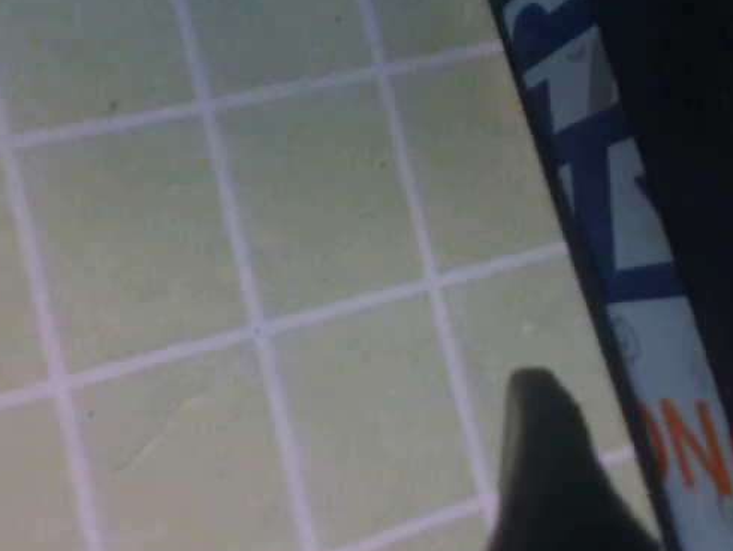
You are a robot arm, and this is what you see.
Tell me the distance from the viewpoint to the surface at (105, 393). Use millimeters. 183 millimeters
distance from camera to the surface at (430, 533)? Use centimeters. 20.1 centimeters
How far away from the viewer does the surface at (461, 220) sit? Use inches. 8.2 inches
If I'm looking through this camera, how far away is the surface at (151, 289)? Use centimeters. 18.8 centimeters
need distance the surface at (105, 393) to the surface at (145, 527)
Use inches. 1.1 inches
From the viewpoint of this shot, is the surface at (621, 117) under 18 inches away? yep
